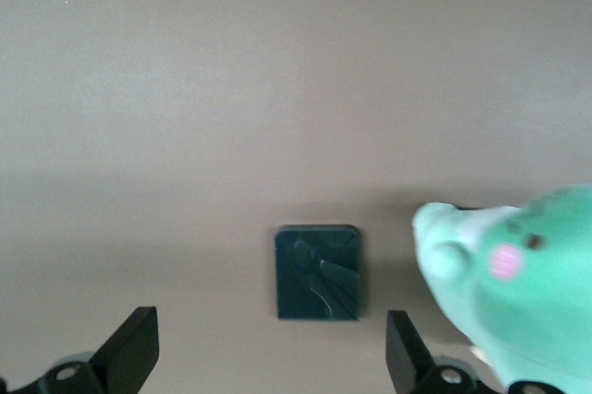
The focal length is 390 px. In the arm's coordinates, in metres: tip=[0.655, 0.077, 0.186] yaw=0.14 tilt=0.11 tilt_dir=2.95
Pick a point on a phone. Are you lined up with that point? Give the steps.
Phone: at (319, 272)
Where the gripper would land: (308, 229)
Offset right in the picture ≈ 0.010 m
Offset up in the picture ≈ -0.039 m
Picture right, in the arm's axes = (cos(yaw), sin(yaw)) = (cos(0.14), sin(0.14)) = (0.990, 0.140)
Picture up, in the arm's axes = (-sin(yaw), cos(yaw)) = (-0.140, 0.990)
Move = offset right × picture right + offset up × picture up = 0.010 × (0.990, 0.140) + (-0.039) × (-0.140, 0.990) = (0.015, -0.037) m
Target = tip + move = (0.655, 0.077) + (0.015, -0.037) = (0.670, 0.040) m
Length of the move = √(0.015² + (-0.037)²) = 0.040 m
Lined up (within 0.02 m)? 0.040 ≥ 0.02, so no
